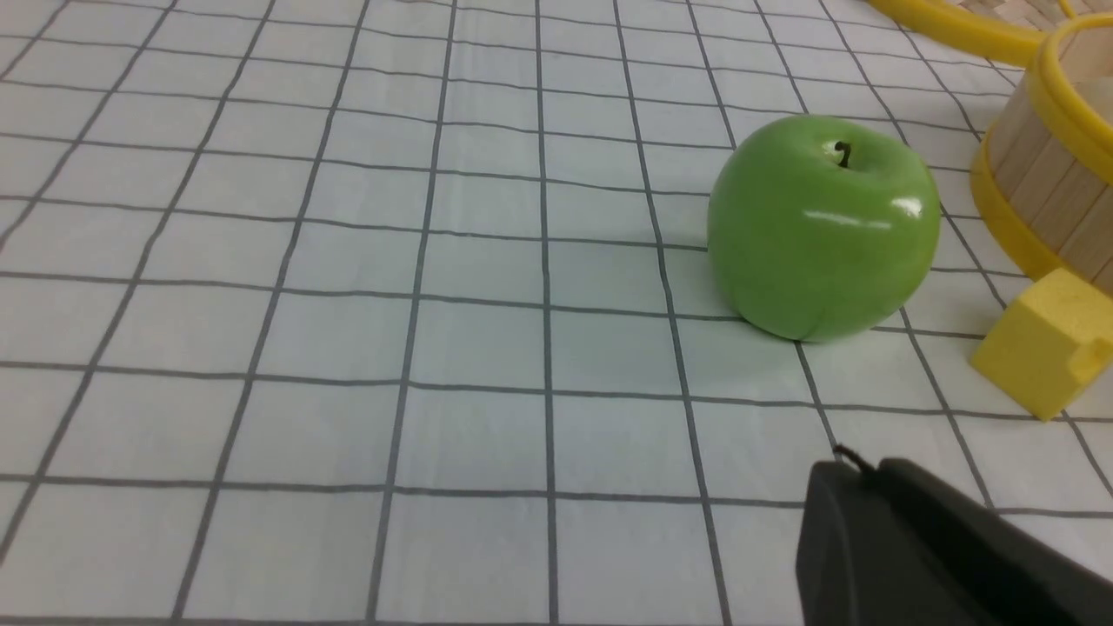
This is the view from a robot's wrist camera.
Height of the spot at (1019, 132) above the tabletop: 3.9 centimeters.
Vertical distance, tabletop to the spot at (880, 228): 6.1 centimeters.
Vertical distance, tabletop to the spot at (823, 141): 6.9 centimeters.
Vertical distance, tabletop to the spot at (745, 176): 5.7 centimeters.
